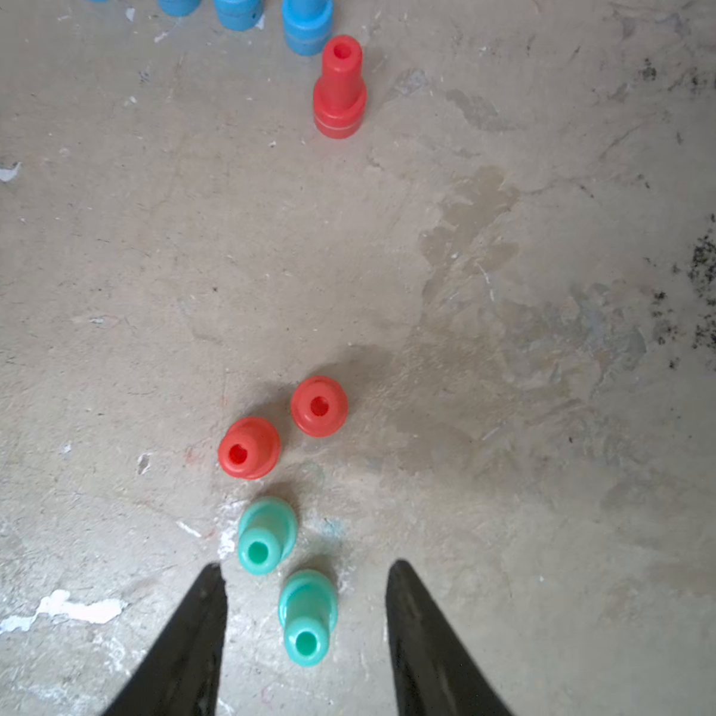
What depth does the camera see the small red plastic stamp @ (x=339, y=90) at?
approx. 18 centimetres
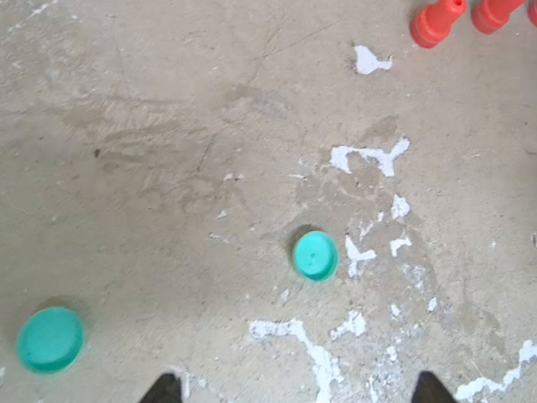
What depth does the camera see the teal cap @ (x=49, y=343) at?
approx. 18 centimetres
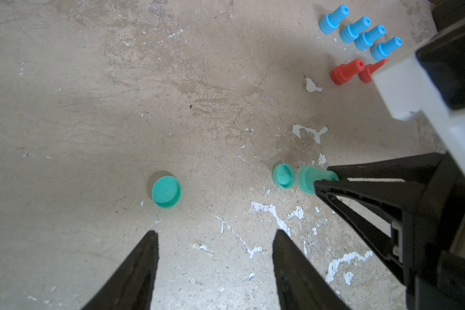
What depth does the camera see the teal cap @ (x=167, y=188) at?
approx. 18 centimetres
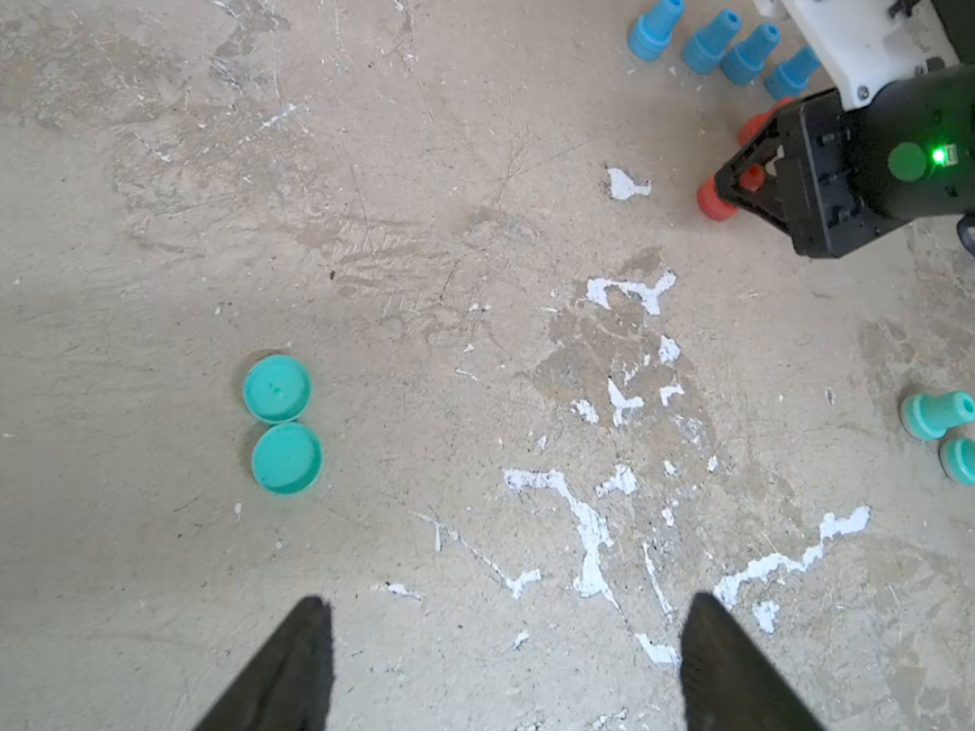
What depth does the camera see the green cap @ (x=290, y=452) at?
approx. 24 centimetres
